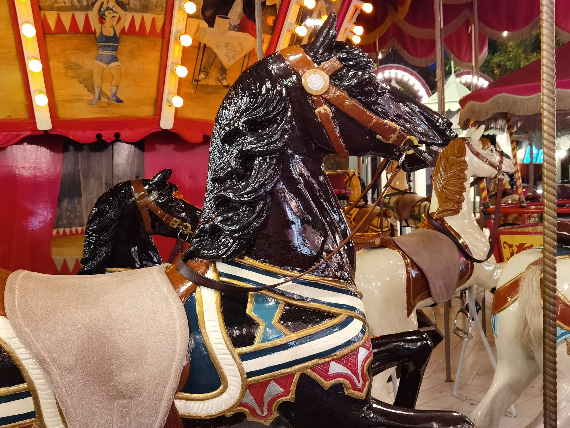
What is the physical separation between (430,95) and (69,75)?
10.3 m

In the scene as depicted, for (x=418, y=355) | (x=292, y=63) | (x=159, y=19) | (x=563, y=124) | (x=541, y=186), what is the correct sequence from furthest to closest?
1. (x=541, y=186)
2. (x=563, y=124)
3. (x=159, y=19)
4. (x=418, y=355)
5. (x=292, y=63)

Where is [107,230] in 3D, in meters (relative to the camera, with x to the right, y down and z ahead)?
(-0.79, 0.07, 2.40)

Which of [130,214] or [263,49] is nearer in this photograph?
[130,214]

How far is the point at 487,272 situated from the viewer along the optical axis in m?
3.57

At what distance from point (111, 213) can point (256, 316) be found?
54.5 inches

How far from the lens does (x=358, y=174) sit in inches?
284

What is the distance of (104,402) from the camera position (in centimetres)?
124

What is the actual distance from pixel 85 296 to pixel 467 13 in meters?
7.24

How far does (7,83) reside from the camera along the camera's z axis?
13.8 ft

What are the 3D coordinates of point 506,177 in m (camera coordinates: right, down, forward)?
(1.85, -0.31, 4.11)

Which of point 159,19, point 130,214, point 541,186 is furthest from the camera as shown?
point 541,186

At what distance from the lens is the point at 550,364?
4.98 feet

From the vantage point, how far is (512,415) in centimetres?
333

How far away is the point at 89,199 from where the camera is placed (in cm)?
472

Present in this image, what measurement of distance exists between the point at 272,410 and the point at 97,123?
148 inches

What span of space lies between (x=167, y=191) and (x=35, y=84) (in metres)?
2.12

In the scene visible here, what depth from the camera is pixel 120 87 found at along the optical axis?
450 cm

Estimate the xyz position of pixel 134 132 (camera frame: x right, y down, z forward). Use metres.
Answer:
(-1.29, -0.71, 4.59)

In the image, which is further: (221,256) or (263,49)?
(263,49)

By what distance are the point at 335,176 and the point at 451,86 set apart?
345 inches

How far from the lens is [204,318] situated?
4.25ft

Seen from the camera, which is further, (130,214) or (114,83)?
(114,83)
